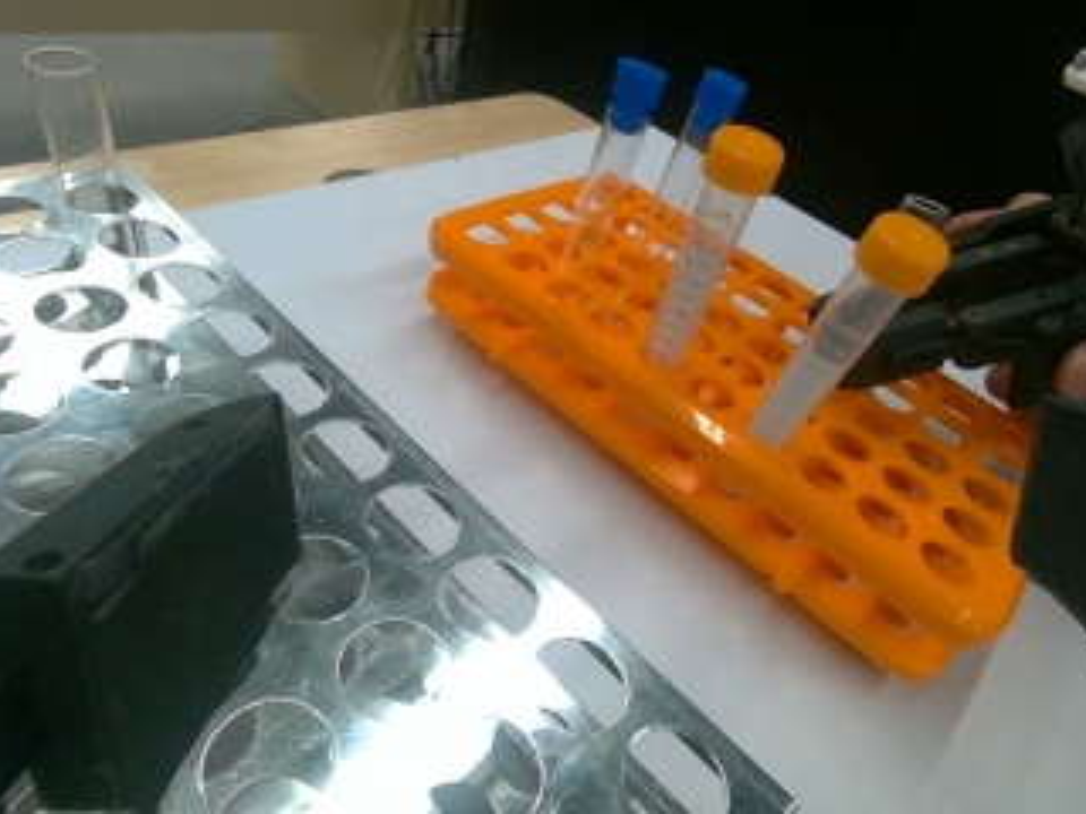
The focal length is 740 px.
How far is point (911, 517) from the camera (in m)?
0.232
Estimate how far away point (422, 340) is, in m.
0.311
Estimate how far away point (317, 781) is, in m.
0.110
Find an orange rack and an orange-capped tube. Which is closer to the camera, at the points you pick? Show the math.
Orange rack: at (870, 513), depth ≈ 23.6 cm
Orange-capped tube: at (904, 252), depth ≈ 17.9 cm
Depths: 17.9 < 23.6
Closer: orange-capped tube
